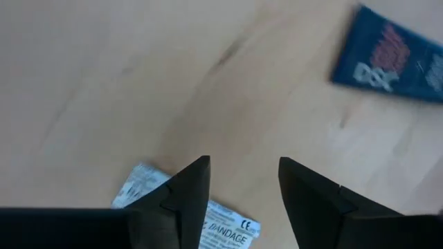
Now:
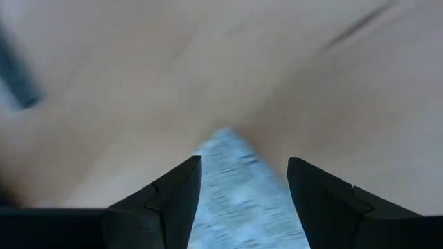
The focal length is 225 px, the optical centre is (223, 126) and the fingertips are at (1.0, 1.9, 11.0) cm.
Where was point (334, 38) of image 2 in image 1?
[216, 62]
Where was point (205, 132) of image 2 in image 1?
[124, 170]
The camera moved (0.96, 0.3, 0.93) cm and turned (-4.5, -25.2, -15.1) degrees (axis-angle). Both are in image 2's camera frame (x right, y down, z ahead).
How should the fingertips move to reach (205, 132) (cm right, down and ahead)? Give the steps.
Match in image 1: (124, 170)
Lens distortion: small
Without the rotation = (124, 170) rotated by (4.5, 25.2, 15.1) degrees = (223, 136)
Shift in x = 223 - 205 = 18 px
Pixels from centre = 223 - 223 = 0 px
Depth = (focal length * move right - pixels from centre * move ahead) / shift = (225 * 0.96 - 0 * 0.93) / 18 = (216 - 0) / 18 = 216 / 18 = 12.0 cm
Right of the camera = (x - centre x) * depth / focal length = (205 - 223) * 12.0 / 225 = -1.0 cm
Down from the camera = (y - centre y) * depth / focal length = (132 - 126) * 12.0 / 225 = 0.3 cm
From the fingertips = (right, down, depth) - fingertips = (-1.0, 0.3, 12.0) - (1.0, 1.9, 11.0) = (-2.0, -1.6, 1.0) cm
Is that point where the fingertips would close? no
